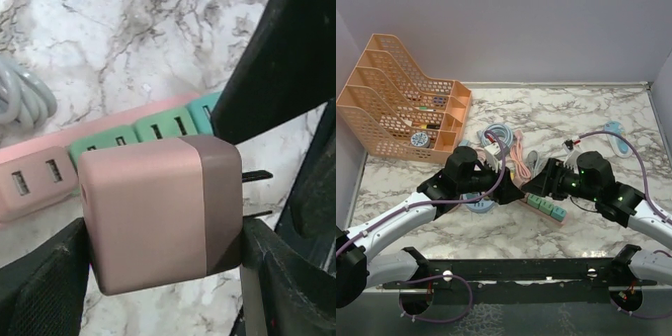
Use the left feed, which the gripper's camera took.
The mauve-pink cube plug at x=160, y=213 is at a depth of 4.8 in.
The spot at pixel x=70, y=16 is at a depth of 13.4 in.
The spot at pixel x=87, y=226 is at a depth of 5.1 in.
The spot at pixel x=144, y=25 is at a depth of 14.6 in.
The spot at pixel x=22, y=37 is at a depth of 12.5 in.
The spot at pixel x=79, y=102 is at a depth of 12.9 in.
